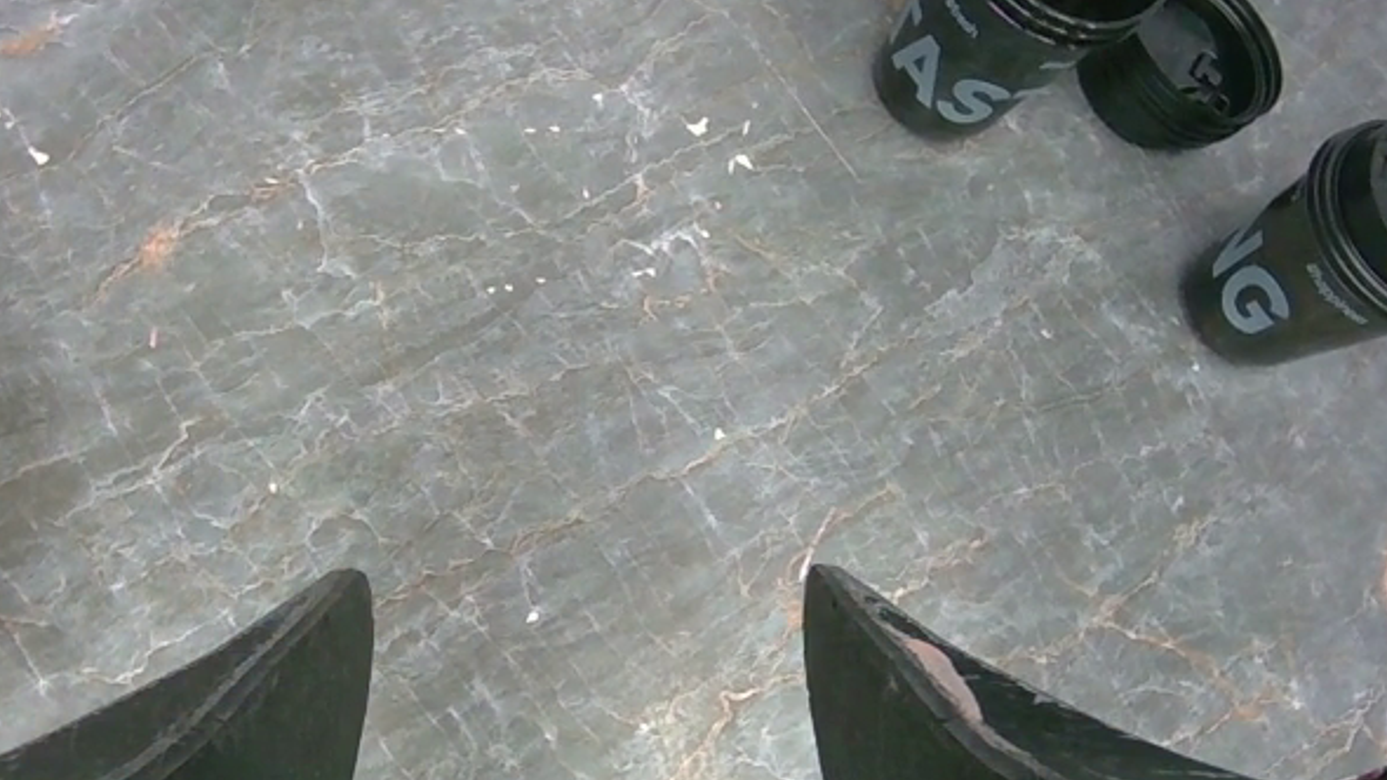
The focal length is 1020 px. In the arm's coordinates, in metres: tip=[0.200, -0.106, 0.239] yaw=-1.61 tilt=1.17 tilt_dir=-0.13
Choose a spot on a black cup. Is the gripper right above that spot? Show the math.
Black cup: at (1381, 252)
Where the gripper would land: (461, 691)
Offset right in the image: about 0.334 m
Offset up in the image: about 0.156 m
Image right, in the arm's axes = (cos(yaw), sin(yaw)) = (cos(-1.61), sin(-1.61)) = (-0.039, -0.999)
Image up, in the arm's axes = (-sin(yaw), cos(yaw)) = (0.999, -0.039)
Move = offset right * image right + offset up * image up = 0.334 * (-0.039, -0.999) + 0.156 * (0.999, -0.039) = (0.143, -0.340) m
New position = tip + move = (0.200, -0.106) + (0.143, -0.340) = (0.343, -0.446) m
Length of the move = sqrt(0.143^2 + (-0.340)^2) = 0.369 m
Lined up (within 0.02 m)? 0.369 >= 0.02, so no
